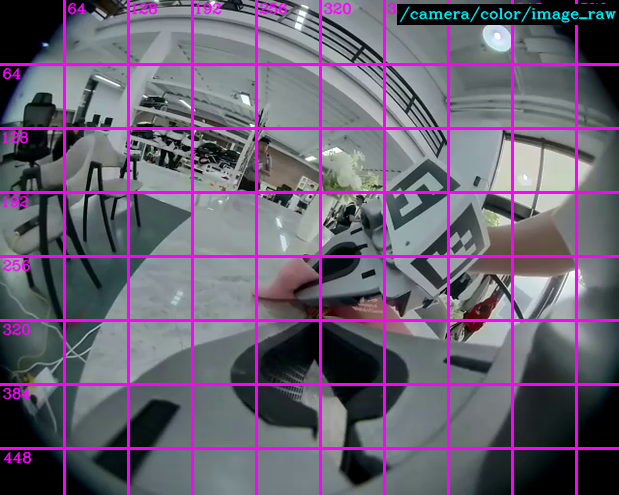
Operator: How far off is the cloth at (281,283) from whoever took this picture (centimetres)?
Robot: about 16.4 cm
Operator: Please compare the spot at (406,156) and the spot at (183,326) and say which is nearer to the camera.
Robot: the spot at (183,326)
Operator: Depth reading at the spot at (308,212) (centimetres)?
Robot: about 48.4 cm
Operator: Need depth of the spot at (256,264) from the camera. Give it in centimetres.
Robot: about 25.1 cm
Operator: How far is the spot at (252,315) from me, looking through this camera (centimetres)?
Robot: about 15.7 cm
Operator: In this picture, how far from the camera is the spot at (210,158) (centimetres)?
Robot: about 149.5 cm
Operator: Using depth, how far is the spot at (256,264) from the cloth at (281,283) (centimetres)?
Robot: about 10.8 cm
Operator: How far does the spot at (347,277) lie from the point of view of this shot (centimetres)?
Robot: about 13.9 cm
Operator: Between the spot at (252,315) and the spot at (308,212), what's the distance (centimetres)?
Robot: about 38.6 cm
